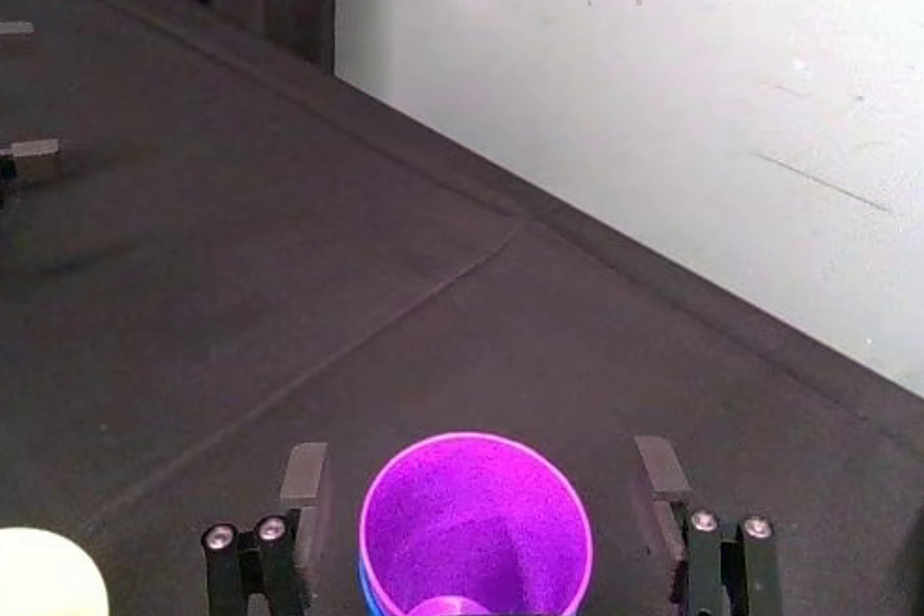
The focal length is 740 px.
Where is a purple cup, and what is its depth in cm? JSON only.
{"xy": [473, 526], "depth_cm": 25.5}
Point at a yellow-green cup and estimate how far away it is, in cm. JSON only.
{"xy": [14, 598], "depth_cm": 21.0}
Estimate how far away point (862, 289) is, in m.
0.634
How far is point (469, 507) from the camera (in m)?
0.253
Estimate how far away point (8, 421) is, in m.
0.329
